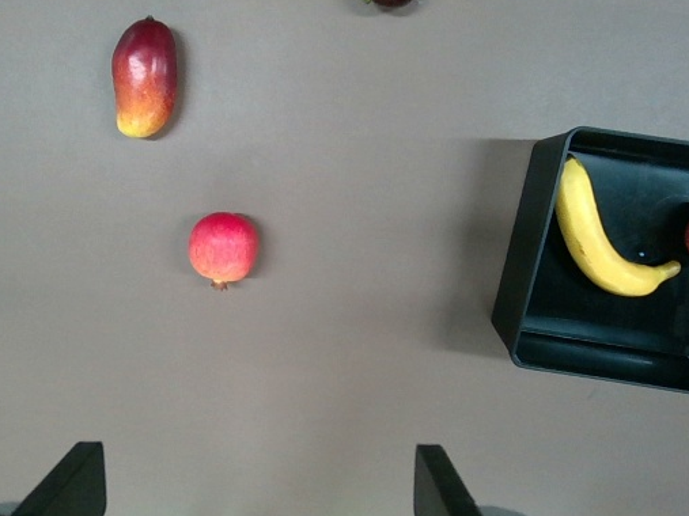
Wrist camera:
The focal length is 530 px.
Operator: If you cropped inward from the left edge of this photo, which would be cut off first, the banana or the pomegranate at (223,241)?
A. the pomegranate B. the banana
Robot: A
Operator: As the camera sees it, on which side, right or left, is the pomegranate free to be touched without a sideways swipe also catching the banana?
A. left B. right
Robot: A
